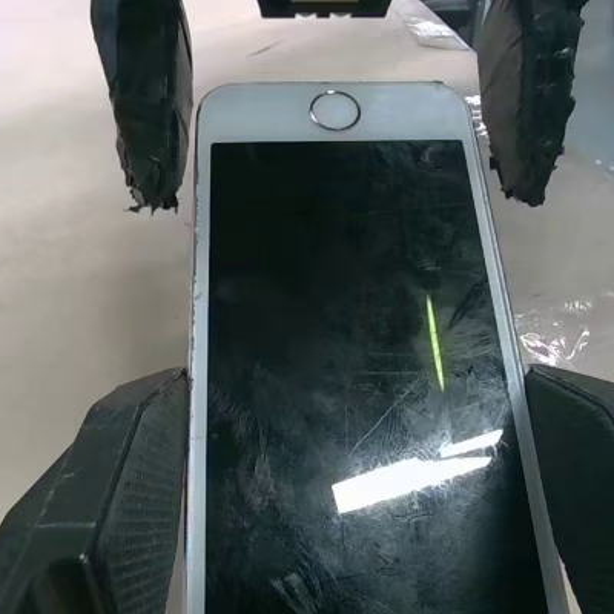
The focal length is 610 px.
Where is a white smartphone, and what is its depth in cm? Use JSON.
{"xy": [375, 571], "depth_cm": 9.0}
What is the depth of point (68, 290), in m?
0.20
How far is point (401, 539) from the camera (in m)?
0.09
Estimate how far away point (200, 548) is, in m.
0.09
